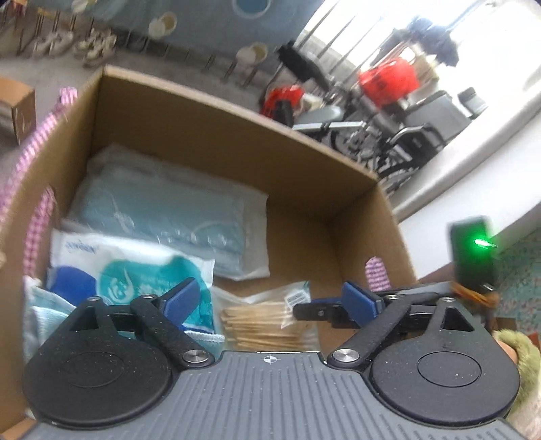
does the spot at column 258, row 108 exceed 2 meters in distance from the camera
Nope
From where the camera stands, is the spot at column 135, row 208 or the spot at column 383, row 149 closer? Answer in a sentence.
Comparing the spot at column 135, row 208 and the spot at column 383, row 149, the smaller distance from the camera belongs to the spot at column 135, row 208.
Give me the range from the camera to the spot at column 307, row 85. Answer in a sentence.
From the viewpoint of this photo, the spot at column 307, row 85 is 1.342 meters away.
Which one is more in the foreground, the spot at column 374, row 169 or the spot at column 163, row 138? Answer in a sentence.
In the depth comparison of the spot at column 374, row 169 and the spot at column 163, row 138, the closer one is the spot at column 163, row 138.
